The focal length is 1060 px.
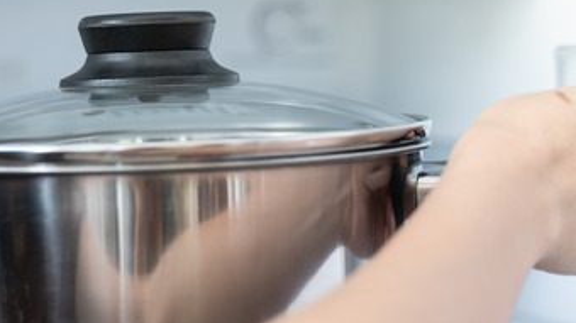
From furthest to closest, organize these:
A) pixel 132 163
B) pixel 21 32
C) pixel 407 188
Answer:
1. pixel 21 32
2. pixel 407 188
3. pixel 132 163

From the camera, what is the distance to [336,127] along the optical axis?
484 millimetres

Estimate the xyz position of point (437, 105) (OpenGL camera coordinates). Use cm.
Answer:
(18, 7, -130)

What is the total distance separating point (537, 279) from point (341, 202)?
0.72 meters

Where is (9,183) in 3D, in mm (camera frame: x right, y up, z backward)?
(-122, -9, -454)

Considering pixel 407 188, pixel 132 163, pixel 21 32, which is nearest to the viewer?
pixel 132 163

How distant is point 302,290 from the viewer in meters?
0.47

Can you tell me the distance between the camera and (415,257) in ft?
1.24

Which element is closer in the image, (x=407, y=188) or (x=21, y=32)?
(x=407, y=188)

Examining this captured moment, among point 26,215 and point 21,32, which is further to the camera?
point 21,32

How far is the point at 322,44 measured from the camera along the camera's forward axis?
4.62 ft

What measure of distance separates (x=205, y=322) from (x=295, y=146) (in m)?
0.09

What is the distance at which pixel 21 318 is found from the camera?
0.45 meters

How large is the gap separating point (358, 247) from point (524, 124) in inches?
3.6

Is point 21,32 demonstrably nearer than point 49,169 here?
No

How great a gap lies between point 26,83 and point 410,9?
19.2 inches

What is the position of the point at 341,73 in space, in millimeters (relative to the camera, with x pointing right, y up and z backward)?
(68, 115, -1420)

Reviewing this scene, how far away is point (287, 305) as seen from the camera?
465 millimetres

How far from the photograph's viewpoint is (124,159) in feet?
1.44

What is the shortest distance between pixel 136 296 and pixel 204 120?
0.27 feet

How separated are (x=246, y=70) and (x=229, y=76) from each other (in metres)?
0.81

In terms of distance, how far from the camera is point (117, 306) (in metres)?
0.45

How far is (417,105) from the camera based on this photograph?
4.43 feet
